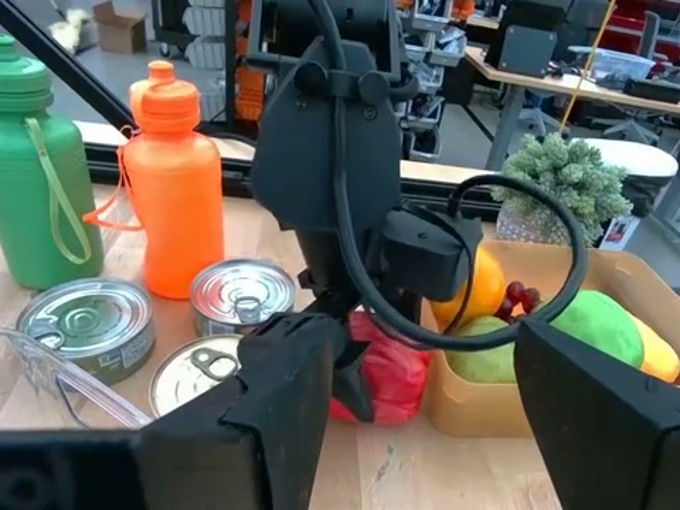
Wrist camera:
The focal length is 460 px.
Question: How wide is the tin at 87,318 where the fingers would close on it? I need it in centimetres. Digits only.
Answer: 8.9

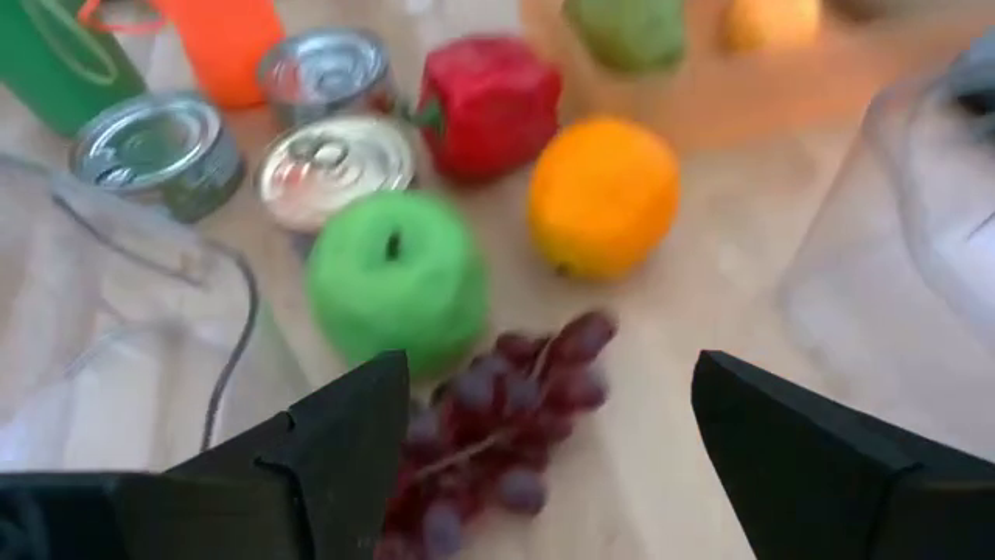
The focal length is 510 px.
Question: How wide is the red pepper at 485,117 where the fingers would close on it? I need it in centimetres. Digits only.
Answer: 7.7

